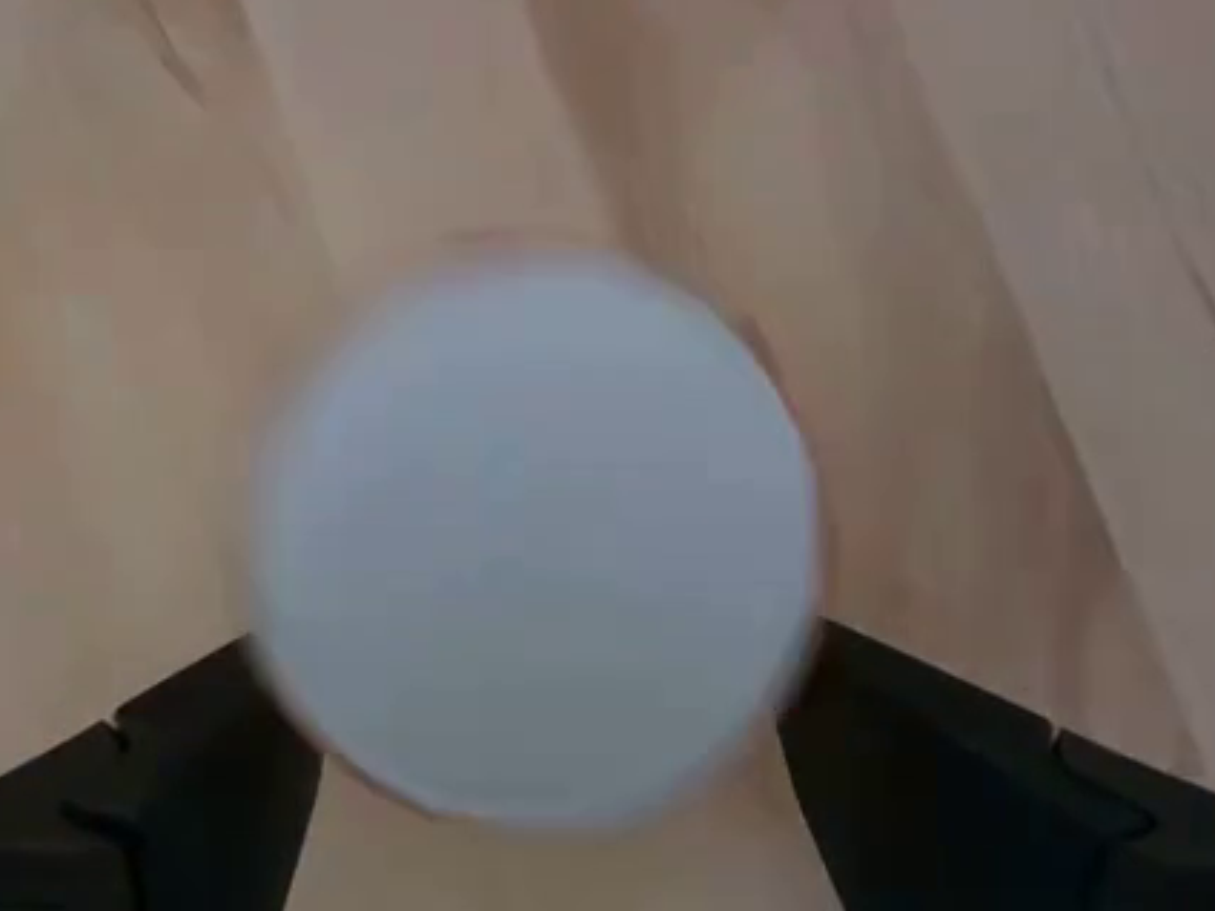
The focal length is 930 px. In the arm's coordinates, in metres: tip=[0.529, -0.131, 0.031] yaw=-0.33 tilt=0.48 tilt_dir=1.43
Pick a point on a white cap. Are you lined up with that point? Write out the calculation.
White cap: at (540, 499)
Going straight down, the gripper lands at: (571, 659)
Offset right in the image ≈ -0.002 m
Offset up in the image ≈ 0.015 m
Image right, in the arm's axes = (cos(yaw), sin(yaw)) = (cos(-0.33), sin(-0.33)) = (0.946, -0.324)
Image up, in the arm's axes = (-sin(yaw), cos(yaw)) = (0.324, 0.946)
Move = offset right · image right + offset up · image up = -0.002 · (0.946, -0.324) + 0.015 · (0.324, 0.946) = (0.003, 0.015) m
Goal = tip + move = (0.529, -0.131) + (0.003, 0.015) = (0.532, -0.116) m
Distance to move = √(0.003² + 0.015²) = 0.015 m
Lined up (within 0.02 m)? 0.015 < 0.02, so yes
